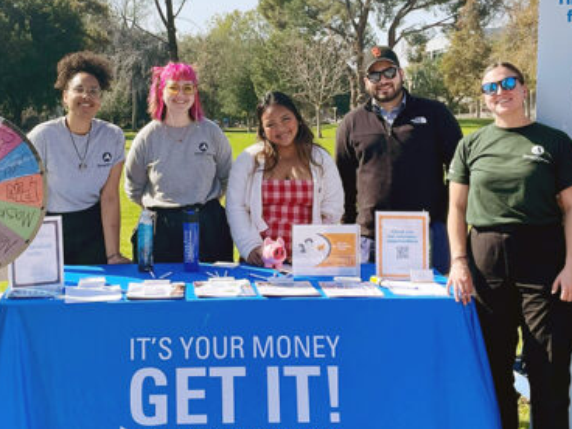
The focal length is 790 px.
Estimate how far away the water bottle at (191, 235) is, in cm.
364.3
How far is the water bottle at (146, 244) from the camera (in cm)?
361.1
